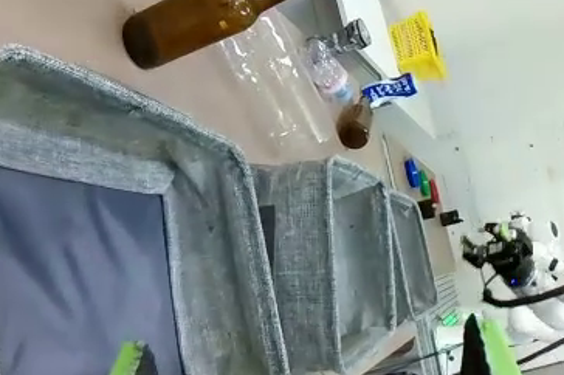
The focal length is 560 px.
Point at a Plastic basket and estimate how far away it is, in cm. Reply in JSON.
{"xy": [414, 39], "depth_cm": 228.5}
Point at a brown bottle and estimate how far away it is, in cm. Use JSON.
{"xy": [186, 22], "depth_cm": 45.3}
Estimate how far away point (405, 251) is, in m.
1.123
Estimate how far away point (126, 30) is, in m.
0.475
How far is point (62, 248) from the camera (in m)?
0.356
